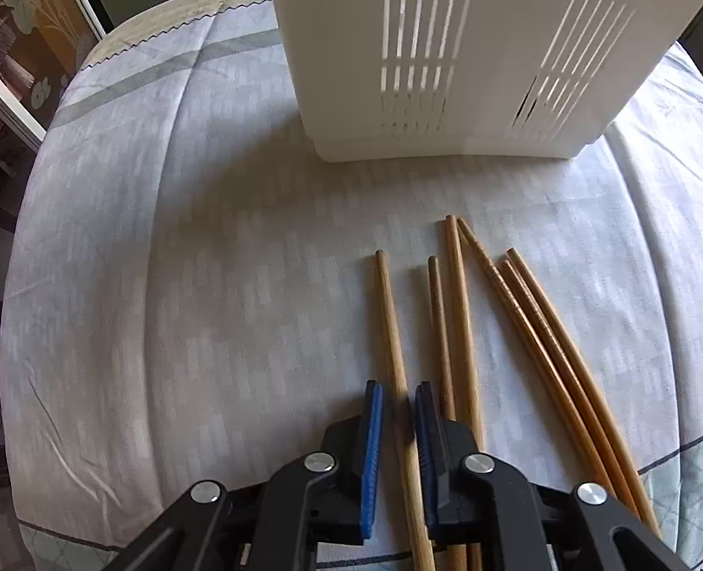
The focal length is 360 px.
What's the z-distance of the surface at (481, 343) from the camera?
130 millimeters
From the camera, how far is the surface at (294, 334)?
137 millimeters
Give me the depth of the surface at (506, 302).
133 millimeters
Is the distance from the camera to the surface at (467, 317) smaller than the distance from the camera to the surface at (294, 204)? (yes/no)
yes
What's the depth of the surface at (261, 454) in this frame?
124 millimeters
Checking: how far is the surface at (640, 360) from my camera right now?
121 millimeters
